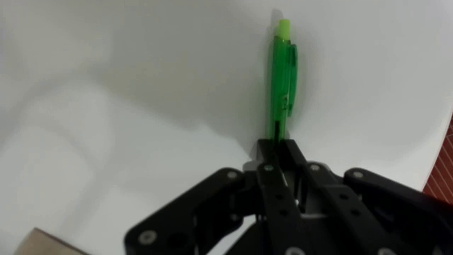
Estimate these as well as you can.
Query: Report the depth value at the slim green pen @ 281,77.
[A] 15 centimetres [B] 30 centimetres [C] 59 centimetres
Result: [A] 15 centimetres
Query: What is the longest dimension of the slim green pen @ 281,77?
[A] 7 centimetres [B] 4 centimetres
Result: [A] 7 centimetres
